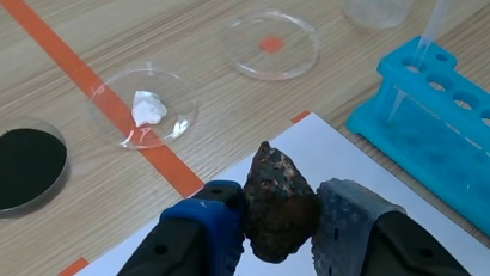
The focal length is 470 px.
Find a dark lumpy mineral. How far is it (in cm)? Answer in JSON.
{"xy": [282, 203], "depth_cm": 13.5}
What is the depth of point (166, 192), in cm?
35.0
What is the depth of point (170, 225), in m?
0.115
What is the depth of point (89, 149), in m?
0.370
